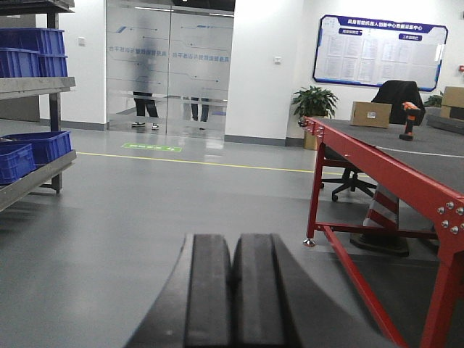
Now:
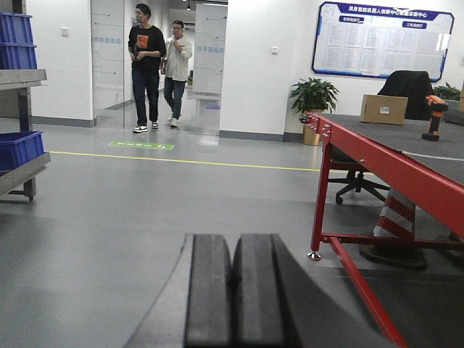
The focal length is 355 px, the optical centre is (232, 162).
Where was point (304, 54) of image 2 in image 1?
[306, 64]
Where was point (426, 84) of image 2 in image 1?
[415, 93]
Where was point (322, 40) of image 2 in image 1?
[323, 50]
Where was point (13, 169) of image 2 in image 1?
[47, 163]
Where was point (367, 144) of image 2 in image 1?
[351, 142]
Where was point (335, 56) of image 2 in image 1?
[335, 66]
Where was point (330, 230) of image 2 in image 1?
[324, 221]
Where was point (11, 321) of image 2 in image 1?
[53, 286]
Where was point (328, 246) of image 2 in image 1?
[322, 234]
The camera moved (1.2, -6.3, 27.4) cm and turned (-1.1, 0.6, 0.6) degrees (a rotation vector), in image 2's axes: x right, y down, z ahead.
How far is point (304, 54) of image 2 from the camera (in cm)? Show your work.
In image 1: (306, 64)
Lens distortion: small
Without the rotation = (306, 64) rotated by (1.1, -0.6, -0.6) degrees = (301, 56)
Shift in x = 301 − 304 = -3 px, too small to triangulate
Estimated depth ≈ 493.4 cm
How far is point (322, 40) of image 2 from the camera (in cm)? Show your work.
In image 1: (323, 50)
Lens distortion: small
Without the rotation = (323, 50) rotated by (1.1, -0.6, -0.6) degrees = (318, 42)
Shift in x = 318 − 322 = -4 px, too small to triangulate
Estimated depth ≈ 489.3 cm
